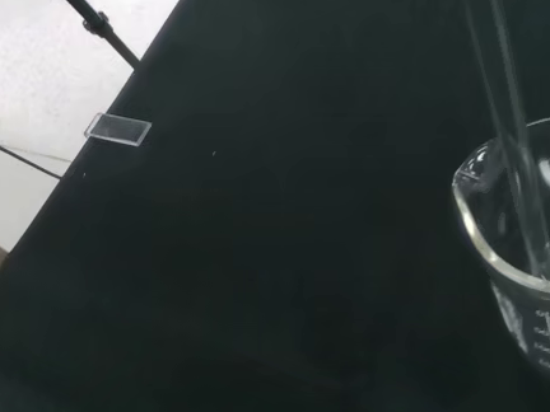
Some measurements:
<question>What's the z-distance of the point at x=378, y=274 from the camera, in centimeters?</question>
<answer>37.8 cm.</answer>
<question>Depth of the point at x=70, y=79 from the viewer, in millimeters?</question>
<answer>1824 mm.</answer>
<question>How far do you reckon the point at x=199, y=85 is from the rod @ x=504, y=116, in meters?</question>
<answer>0.199 m.</answer>
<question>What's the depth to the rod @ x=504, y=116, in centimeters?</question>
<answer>39.4 cm.</answer>
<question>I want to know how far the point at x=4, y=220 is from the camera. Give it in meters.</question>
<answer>1.659 m.</answer>
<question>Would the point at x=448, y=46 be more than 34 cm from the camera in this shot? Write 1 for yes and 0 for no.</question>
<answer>1</answer>
